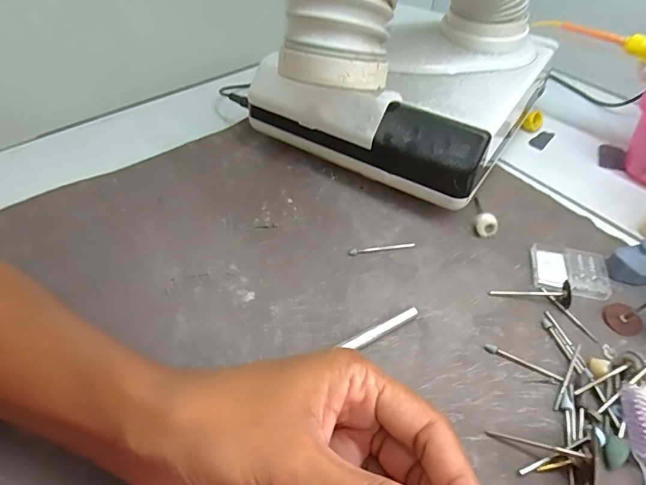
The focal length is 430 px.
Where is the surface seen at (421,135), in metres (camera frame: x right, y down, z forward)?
(0.067, -0.072, 0.291)

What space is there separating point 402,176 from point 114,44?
25.6 centimetres

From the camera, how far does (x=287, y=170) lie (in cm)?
36.0

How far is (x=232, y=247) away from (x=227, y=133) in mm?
138

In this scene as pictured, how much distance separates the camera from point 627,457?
20.5cm

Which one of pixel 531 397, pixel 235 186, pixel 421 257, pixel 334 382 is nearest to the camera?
pixel 334 382

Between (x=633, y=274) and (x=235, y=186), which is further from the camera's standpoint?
(x=235, y=186)

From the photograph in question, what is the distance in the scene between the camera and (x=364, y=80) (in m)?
0.23

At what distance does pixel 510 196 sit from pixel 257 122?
0.706 feet

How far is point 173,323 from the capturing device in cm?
26.1

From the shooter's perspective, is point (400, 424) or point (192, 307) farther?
point (192, 307)

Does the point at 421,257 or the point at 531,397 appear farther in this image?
the point at 421,257

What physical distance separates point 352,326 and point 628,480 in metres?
0.15

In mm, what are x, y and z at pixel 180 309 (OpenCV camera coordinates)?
(-88, 41, 267)

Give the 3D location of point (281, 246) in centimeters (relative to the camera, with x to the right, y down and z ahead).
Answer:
(-3.0, 0.3, 30.5)

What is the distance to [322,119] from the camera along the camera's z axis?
32.7cm

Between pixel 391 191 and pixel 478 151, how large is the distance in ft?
0.25

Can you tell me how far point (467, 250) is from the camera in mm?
302

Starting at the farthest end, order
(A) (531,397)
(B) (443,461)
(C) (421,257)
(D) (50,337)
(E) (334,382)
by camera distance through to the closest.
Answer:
(C) (421,257) > (A) (531,397) > (D) (50,337) > (E) (334,382) > (B) (443,461)

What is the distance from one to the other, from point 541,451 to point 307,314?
0.14 metres

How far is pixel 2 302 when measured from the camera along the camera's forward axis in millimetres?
208

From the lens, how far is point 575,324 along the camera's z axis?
0.26 m

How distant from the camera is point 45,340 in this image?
0.20 m
